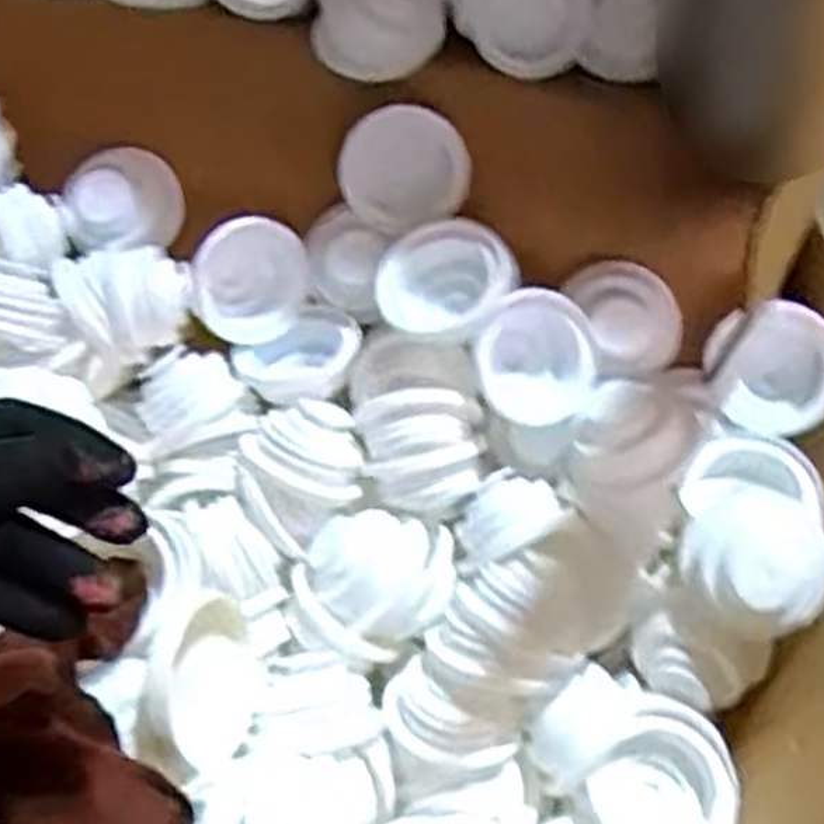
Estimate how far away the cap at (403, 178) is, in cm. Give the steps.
Edges: (336, 170), (471, 170)
Physical span ~ 7.9 cm
Apparent span = 471 - 336 = 135 px
Focal length ~ 1090 px
Distance = focal length * physical span / apparent span = 1090 * 7.9 / 135 = 63.8 cm
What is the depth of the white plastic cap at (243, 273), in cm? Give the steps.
Edges: (250, 215), (250, 345)
Physical span ~ 7.8 cm
Apparent span = 345 - 215 = 130 px
Distance = focal length * physical span / apparent span = 1090 * 7.8 / 130 = 65.4 cm
